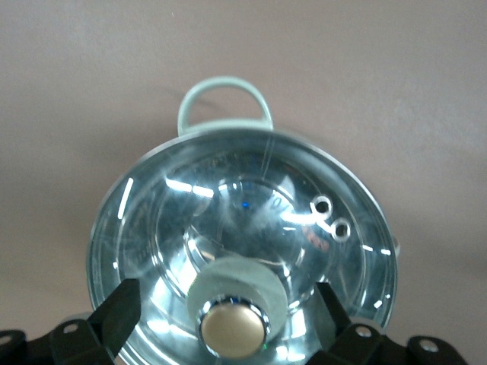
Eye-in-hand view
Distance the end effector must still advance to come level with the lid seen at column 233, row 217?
13.1 cm
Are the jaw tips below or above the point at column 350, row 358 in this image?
above
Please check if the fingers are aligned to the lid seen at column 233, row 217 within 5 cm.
yes
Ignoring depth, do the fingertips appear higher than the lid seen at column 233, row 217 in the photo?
no
